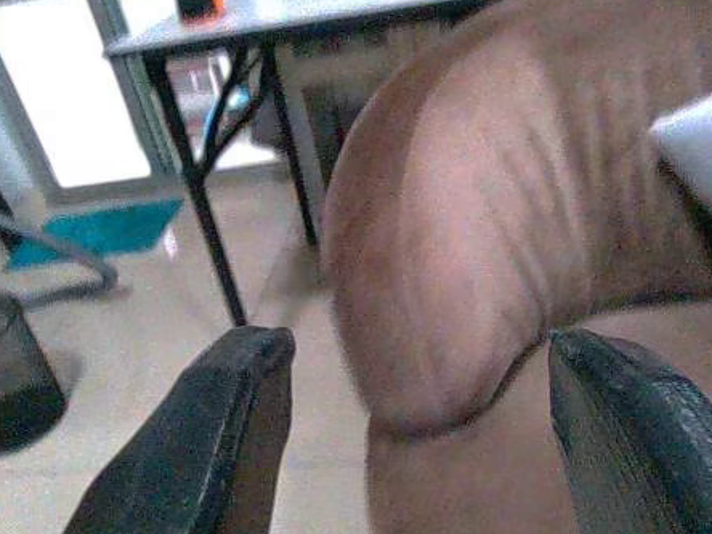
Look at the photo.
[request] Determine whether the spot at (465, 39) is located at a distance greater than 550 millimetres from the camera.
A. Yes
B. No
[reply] A
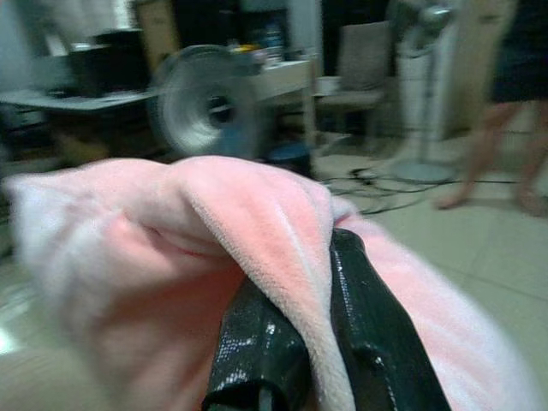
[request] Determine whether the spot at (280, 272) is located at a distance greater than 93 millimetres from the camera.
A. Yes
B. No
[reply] B
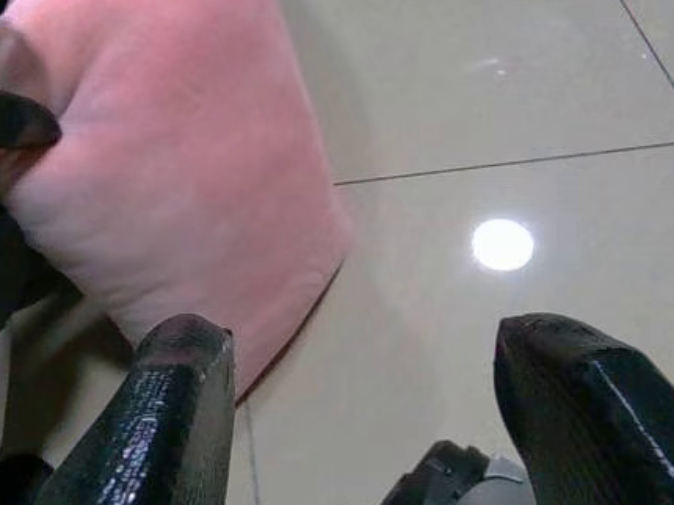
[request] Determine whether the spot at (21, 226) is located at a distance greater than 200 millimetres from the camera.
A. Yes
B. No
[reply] A
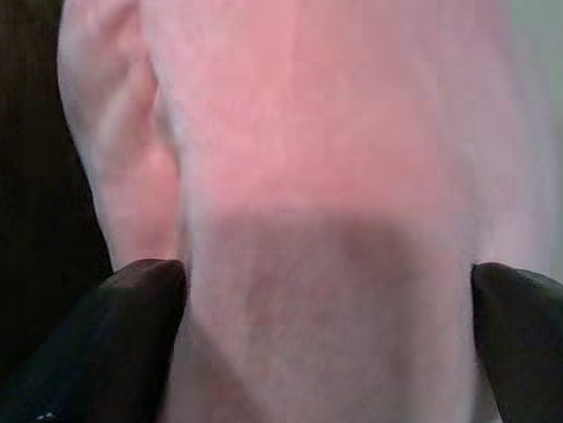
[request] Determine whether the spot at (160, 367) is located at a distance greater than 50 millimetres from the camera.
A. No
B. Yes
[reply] B
